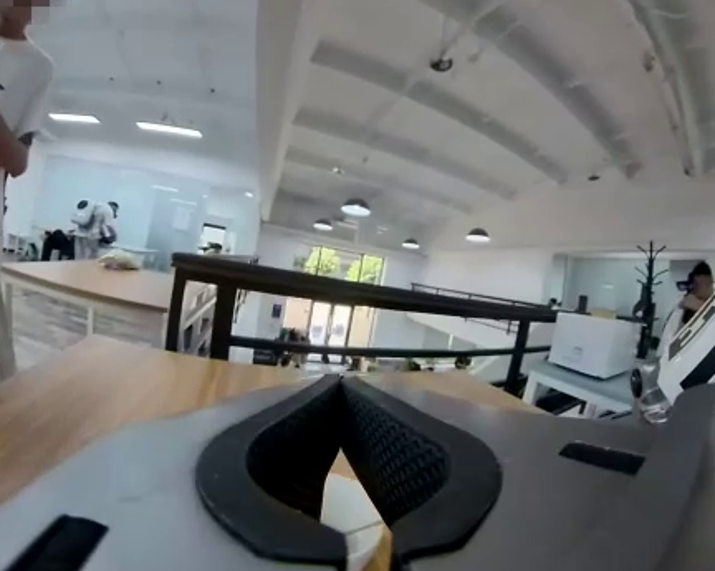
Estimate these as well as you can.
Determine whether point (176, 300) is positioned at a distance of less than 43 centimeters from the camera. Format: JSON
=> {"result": false}
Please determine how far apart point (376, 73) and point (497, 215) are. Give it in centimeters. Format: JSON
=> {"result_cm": 472.8}
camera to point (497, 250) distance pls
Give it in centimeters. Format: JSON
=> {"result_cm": 601.5}
